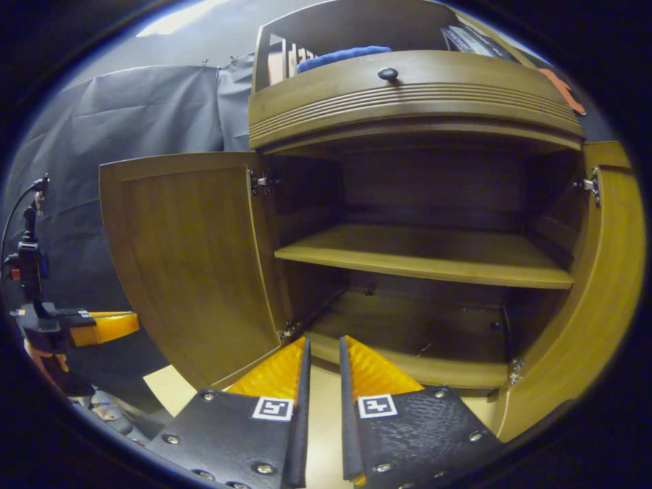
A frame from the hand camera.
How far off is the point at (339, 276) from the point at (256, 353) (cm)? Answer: Just about 37.9 cm.
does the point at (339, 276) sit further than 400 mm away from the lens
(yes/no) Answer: Yes.
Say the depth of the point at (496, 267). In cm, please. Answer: 25.8 cm from the camera.
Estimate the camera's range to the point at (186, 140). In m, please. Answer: About 0.611 m from the camera.
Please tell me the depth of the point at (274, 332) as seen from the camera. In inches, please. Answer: 18.4 in.
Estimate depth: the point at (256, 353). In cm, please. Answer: I'd say 42.5 cm.
